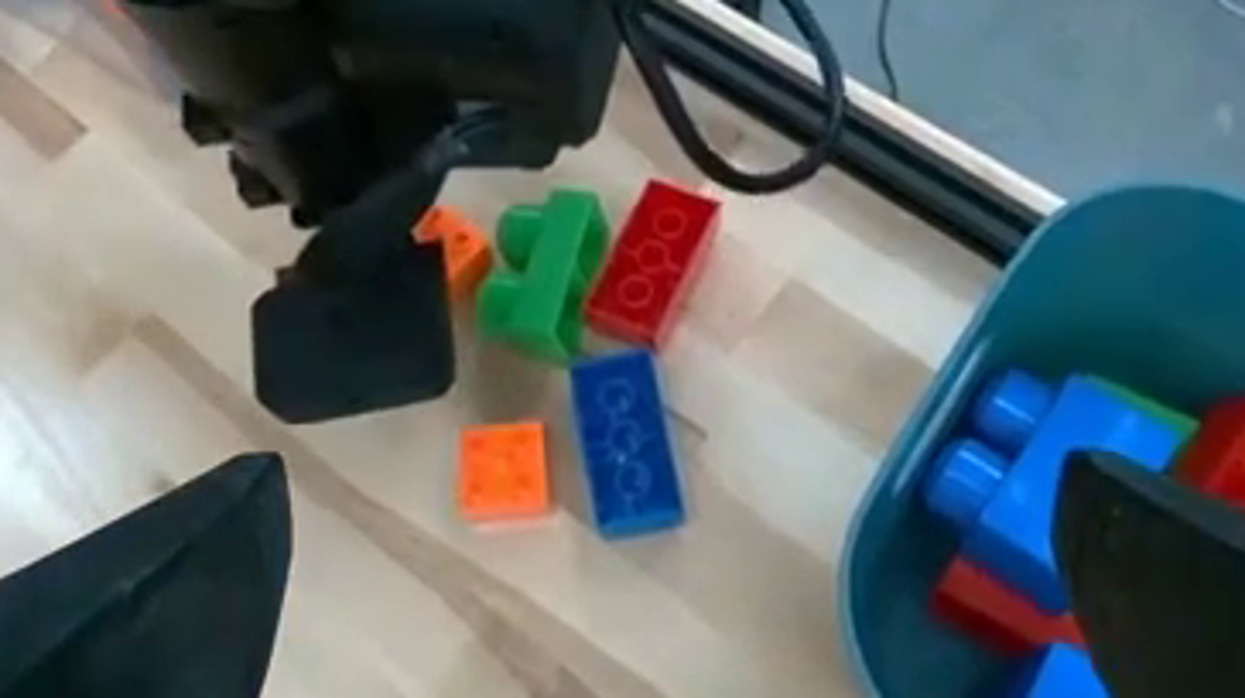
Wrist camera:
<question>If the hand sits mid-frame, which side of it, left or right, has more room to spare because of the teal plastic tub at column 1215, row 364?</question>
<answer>left</answer>
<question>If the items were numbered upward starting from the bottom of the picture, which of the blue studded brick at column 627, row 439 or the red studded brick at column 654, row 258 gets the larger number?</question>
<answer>the red studded brick</answer>
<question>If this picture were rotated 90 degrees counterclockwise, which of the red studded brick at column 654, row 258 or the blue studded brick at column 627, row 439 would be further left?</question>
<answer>the red studded brick</answer>
